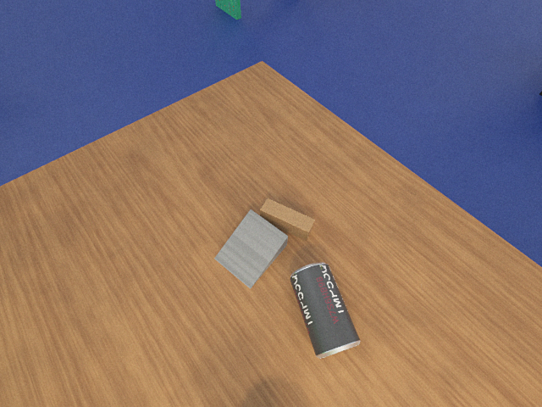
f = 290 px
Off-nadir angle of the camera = 32°
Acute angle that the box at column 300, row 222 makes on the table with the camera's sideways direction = 28°
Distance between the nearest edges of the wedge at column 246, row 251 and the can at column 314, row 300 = 4.4 centimetres
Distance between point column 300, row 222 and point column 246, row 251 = 10.6 centimetres
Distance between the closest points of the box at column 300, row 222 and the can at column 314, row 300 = 6.1 centimetres
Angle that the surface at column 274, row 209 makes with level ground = 1°
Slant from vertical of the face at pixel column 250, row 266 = 69°
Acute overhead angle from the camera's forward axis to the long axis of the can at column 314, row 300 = 18°
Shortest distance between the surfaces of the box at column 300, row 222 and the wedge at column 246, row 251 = 1.0 centimetres
